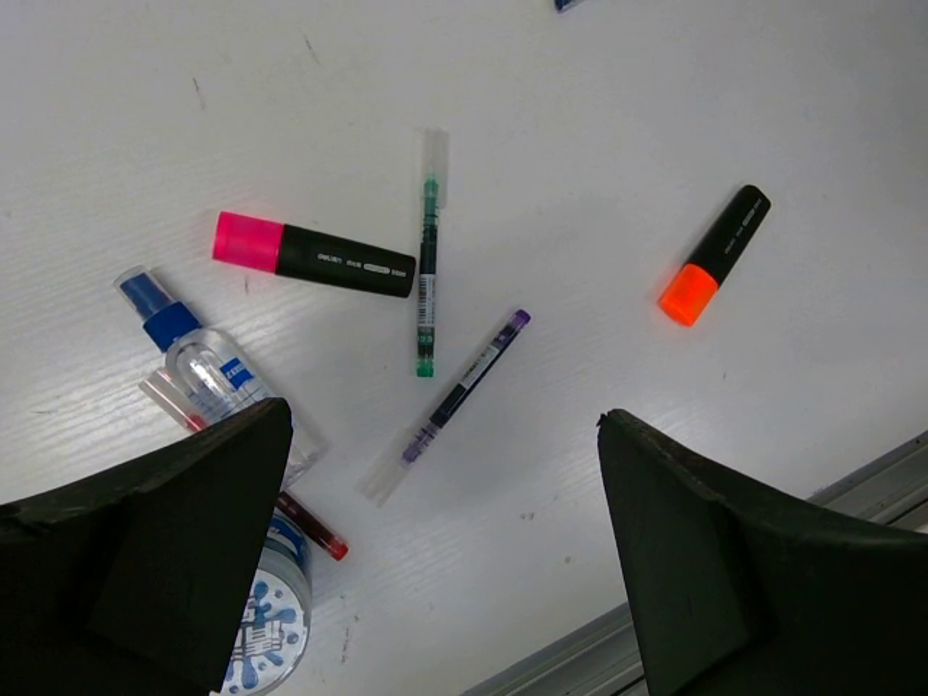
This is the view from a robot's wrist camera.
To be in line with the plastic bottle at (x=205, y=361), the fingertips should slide 121 mm to the left.
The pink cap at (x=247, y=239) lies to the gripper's left.
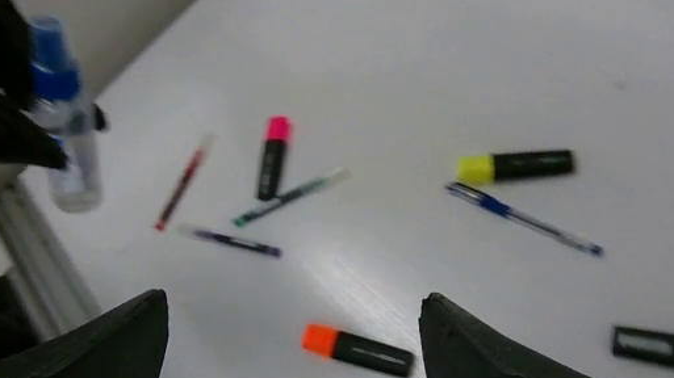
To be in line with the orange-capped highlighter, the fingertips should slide 20 mm to the right.
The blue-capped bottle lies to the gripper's left.
